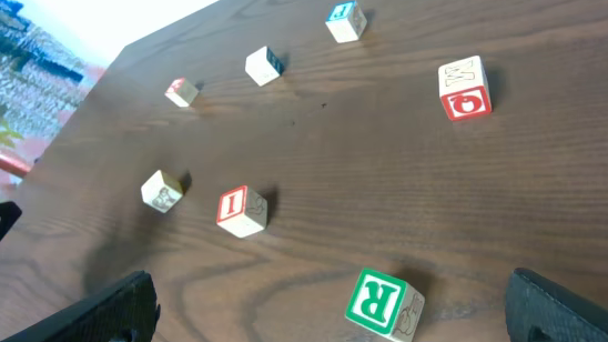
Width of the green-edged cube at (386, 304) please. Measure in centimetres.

around 4.0 cm

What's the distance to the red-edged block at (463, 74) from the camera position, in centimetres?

around 25.1 cm

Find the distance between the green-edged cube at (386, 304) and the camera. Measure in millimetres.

around 192 mm

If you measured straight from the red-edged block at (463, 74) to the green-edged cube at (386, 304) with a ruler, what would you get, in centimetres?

around 16.3 cm

